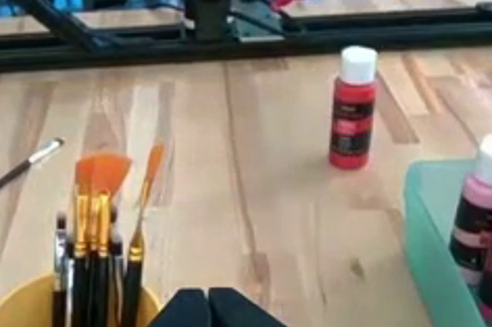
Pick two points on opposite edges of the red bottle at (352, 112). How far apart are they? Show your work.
Real size: about 10.3 cm
Edges: (349, 170), (357, 47)
Size in the image = sqrt((357 - 349)^2 + (170 - 47)^2) = 123 px
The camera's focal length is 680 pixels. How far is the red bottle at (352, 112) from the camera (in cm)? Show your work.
Distance = focal length * real size / size in the image = 680 * 10.3 / 123 = 56.9 cm
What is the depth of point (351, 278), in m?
0.463
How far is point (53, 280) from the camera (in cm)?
32.7
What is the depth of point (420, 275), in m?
0.442
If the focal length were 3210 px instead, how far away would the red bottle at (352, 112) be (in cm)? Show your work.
Distance = focal length * real size / size in the image = 3210 * 10.3 / 123 = 268.8 cm
